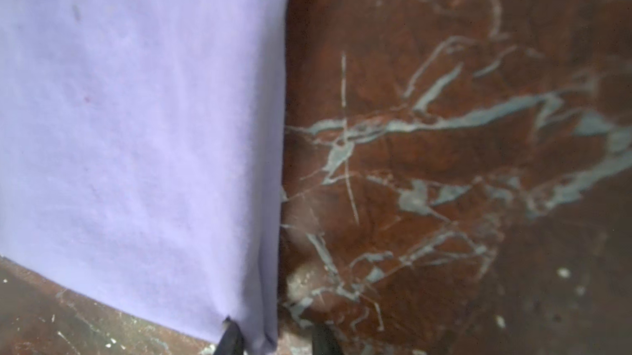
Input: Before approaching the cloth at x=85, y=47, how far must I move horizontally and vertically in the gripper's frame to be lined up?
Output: Shift 2.2 in to the left and 3.2 in up.
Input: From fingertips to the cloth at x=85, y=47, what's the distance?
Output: The gap is 4.1 in.
